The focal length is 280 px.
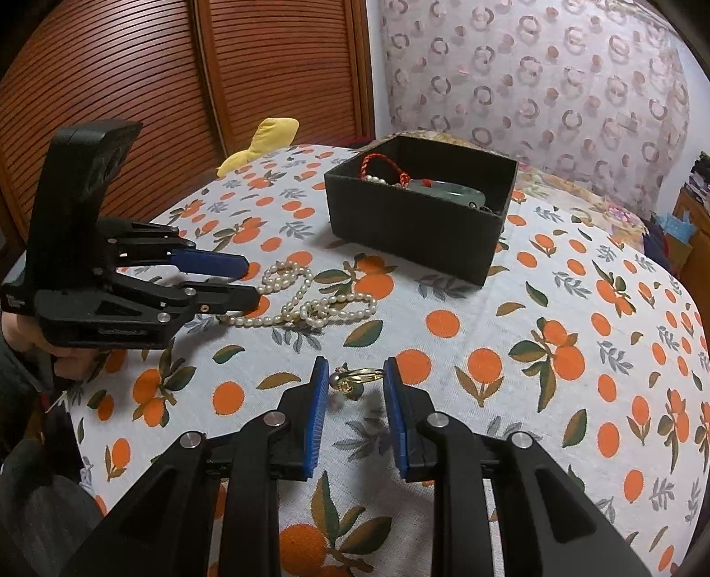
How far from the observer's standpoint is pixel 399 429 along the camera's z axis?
0.076 m

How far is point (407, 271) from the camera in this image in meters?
0.194

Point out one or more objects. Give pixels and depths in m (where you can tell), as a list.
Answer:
- wooden slatted door [176,84]
- red cord bracelet [384,167]
- patterned curtain [538,84]
- pearl [354,377]: 0.128 m

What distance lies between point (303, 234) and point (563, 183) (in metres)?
1.293

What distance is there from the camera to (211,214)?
11.50 inches

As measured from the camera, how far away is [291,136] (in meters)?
0.597

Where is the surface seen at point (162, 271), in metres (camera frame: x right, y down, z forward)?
(-0.188, -0.019, 0.225)

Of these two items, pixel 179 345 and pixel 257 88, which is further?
pixel 257 88

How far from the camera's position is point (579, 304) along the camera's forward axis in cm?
15.8

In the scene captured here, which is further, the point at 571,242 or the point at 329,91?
the point at 329,91

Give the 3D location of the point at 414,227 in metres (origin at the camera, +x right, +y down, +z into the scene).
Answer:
(0.039, -0.040, 0.178)

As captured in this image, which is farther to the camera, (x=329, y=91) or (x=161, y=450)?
(x=329, y=91)

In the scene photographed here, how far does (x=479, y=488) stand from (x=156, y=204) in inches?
36.41

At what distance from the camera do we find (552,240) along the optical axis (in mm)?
213

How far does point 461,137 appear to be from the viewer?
5.754ft

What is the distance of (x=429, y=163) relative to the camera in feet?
0.843

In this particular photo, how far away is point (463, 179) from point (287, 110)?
2.952 ft

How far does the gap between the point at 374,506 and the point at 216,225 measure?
290 mm
